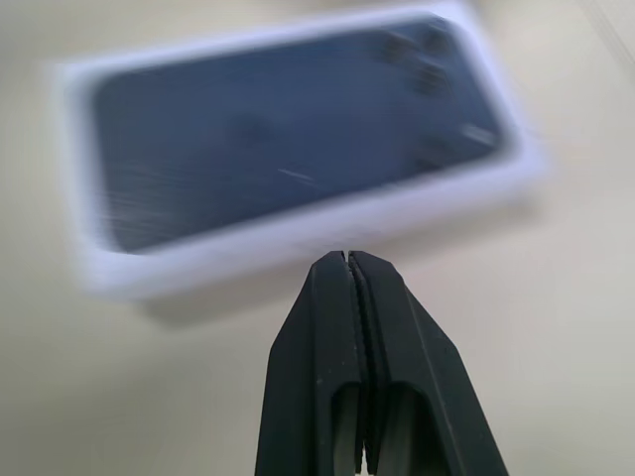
what depth is the spot at column 388, row 268 at
[inches] Return JSON.
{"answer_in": 3.2}
Find out if the spot at column 371, row 256 is farther than 2 inches from the camera
Return JSON.
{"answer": true}
How far into the scene is the spot at column 386, row 442, counting from the camera? [inches] Return JSON.
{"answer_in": 2.5}
Where along the depth axis is the spot at column 443, row 353, counting from the camera? [inches] Return JSON.
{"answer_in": 2.6}
Give the depth of the spot at column 391, row 367 relative to the camera. [inches] Return JSON.
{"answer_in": 2.3}
